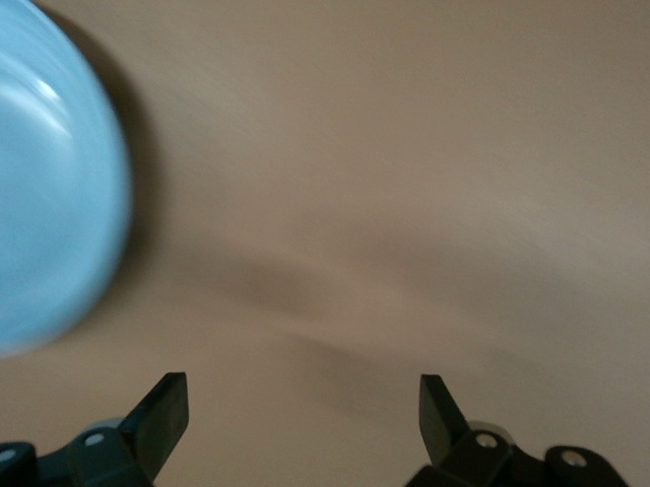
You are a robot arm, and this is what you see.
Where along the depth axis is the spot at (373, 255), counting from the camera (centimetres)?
about 22.5 centimetres
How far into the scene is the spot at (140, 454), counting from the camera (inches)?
about 4.4 inches
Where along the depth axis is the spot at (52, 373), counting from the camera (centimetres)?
about 24.0 centimetres
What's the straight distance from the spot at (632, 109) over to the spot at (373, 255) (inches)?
about 6.3 inches
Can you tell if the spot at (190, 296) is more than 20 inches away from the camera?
no
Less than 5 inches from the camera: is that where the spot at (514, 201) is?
no
